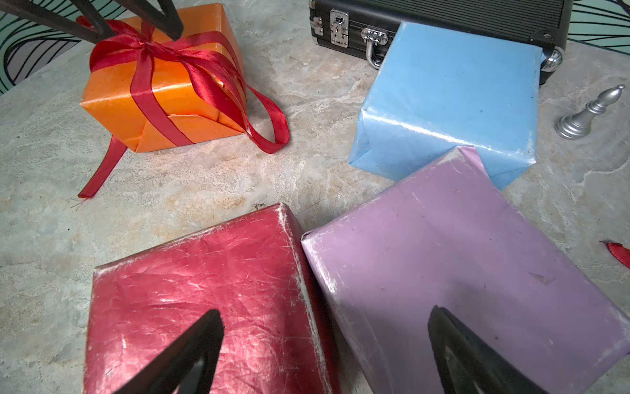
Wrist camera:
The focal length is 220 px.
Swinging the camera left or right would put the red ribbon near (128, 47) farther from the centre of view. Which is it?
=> right
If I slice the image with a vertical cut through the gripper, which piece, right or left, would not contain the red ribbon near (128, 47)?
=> right
